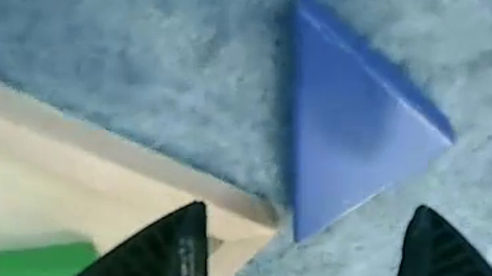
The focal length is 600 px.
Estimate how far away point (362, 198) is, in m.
0.141
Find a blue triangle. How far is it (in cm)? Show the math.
Position in the image: (370, 131)
Edge pixels: (294, 117), (445, 117)
Size in the image = 445 - 294 = 151 px
Actual size ~ 3.4 cm
Distance from the camera = focal length * actual size / size in the image = 600 * 3.4 / 151 = 13.5 cm
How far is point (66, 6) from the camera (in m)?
0.117
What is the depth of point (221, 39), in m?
0.122
